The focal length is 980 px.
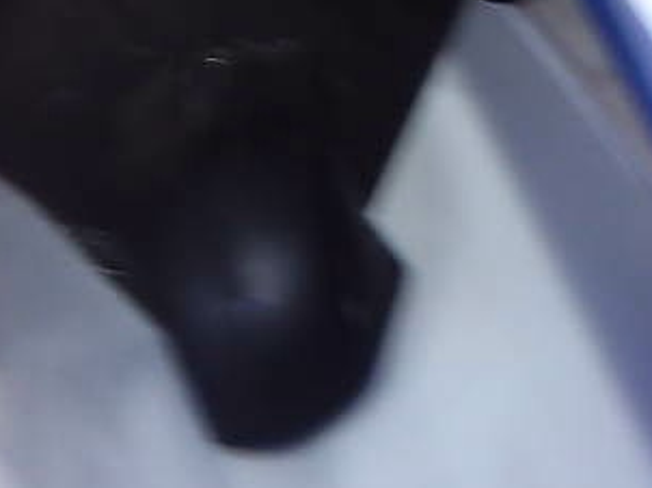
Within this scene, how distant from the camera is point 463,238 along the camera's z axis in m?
0.25

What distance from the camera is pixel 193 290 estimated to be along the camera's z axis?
0.736 feet

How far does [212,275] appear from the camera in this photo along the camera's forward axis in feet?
0.73

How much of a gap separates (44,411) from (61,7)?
0.15 meters

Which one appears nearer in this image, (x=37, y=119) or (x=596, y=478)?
(x=596, y=478)

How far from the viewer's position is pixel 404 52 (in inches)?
11.39

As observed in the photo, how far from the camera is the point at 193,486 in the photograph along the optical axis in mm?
232

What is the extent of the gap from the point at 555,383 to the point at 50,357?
12.8cm

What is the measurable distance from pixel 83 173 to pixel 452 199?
0.11 meters

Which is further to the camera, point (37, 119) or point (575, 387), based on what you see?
point (37, 119)

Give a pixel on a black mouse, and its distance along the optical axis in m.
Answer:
(268, 292), 0.221 m

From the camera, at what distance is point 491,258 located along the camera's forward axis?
0.24m

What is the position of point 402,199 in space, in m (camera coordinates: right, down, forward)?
(0.020, -0.012, 0.262)

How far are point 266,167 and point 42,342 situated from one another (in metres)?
0.08

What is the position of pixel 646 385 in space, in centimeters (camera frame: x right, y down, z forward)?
(7.1, 3.1, 21.8)

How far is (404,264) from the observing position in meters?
0.25

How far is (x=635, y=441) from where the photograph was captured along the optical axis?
21.2cm
